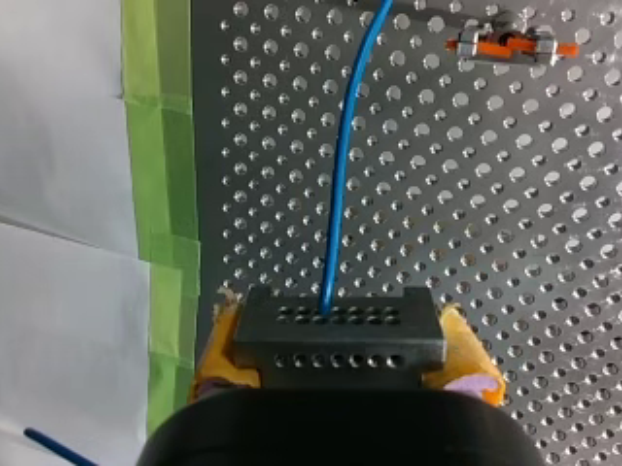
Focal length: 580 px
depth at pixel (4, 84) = 44.0 cm
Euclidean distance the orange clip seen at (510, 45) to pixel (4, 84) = 38.6 cm
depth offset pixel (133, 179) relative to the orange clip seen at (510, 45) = 24.5 cm
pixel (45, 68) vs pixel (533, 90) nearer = Pixel (533, 90)
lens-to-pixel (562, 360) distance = 38.4 cm
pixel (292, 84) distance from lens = 37.4 cm
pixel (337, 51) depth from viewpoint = 35.9 cm
